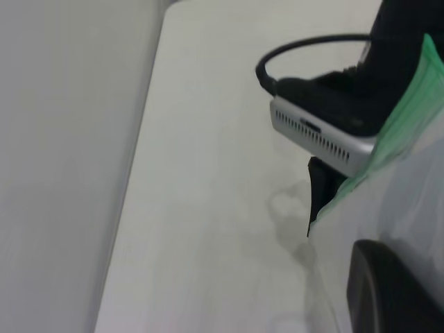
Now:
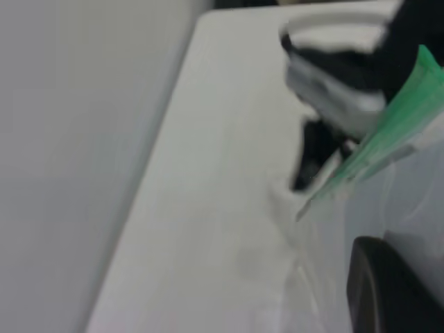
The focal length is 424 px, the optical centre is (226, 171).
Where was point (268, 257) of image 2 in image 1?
[267, 264]
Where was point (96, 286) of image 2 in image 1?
[95, 315]
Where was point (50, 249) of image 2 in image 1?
[42, 283]
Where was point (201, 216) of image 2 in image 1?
[194, 229]
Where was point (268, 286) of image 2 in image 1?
[269, 296]
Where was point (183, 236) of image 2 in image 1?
[178, 252]
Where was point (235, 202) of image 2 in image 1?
[228, 211]
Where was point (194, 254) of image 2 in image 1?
[191, 271]
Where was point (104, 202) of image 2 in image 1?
[94, 225]
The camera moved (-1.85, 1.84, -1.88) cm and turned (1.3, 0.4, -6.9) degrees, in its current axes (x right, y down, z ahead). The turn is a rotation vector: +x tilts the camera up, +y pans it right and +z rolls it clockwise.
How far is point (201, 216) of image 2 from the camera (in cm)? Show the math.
Same point in image 1: (194, 229)
Lens distortion: small
With the camera's turn undone = (194, 229) rotated by (-1.3, -0.4, 6.9) degrees = (184, 234)
Shift in y = 234 - 216 = 18 px
Pixels from centre = 234 - 171 = 63 px
Depth = (focal length * move down - pixels from centre * move ahead) / shift = (424 * 1.84 - 63 * (-1.88)) / 18 = (780.16 - (-118.44)) / 18 = 898.6 / 18 = 49.9 cm
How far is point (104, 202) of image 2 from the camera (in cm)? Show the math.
Same point in image 1: (94, 225)
Lens distortion: small
With the camera's turn undone = (94, 225) rotated by (-1.3, -0.4, 6.9) degrees = (84, 218)
Shift in x = 84 - 104 = -20 px
Pixels from centre = 84 - 226 = -142 px
Depth = (focal length * move right - pixels from centre * move ahead) / shift = (424 * (-1.85) - (-142) * (-1.88)) / (-20) = (-784.4 - 266.96) / (-20) = -1051.36 / (-20) = 52.6 cm
